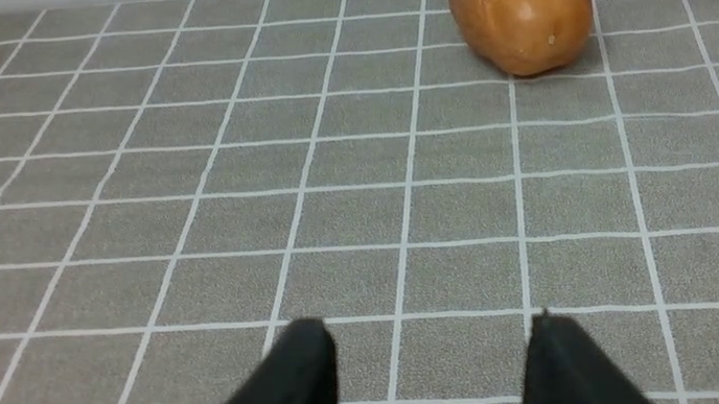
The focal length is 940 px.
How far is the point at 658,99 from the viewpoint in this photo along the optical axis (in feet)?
1.34

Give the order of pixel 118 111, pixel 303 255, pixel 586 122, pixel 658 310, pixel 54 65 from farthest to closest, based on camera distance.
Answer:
1. pixel 54 65
2. pixel 118 111
3. pixel 586 122
4. pixel 303 255
5. pixel 658 310

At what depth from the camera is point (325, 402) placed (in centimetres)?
10.3

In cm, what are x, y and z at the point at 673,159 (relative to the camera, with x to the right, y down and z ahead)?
(12.7, -1.7, 37.7)

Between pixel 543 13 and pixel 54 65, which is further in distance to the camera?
pixel 54 65

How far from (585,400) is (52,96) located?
43.8 centimetres

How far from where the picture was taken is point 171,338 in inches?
13.43

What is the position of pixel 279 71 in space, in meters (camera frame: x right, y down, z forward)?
(-0.040, -0.066, 0.474)

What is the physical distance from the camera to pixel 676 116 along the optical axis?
1.306 ft

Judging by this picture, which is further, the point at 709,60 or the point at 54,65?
the point at 54,65

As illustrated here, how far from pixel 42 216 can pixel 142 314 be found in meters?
0.09

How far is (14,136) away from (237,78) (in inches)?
4.28

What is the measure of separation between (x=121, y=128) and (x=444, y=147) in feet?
0.52

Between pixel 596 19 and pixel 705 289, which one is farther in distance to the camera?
pixel 596 19

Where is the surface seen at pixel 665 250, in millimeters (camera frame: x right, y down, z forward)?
(111, 17, 339)

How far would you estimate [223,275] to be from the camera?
36.3 centimetres

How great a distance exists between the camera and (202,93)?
1.536 feet

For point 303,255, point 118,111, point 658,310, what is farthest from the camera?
point 118,111

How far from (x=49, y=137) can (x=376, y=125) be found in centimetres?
15.8

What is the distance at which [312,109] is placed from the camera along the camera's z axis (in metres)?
0.44

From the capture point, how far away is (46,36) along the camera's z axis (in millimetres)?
540

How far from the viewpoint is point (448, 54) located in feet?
1.52
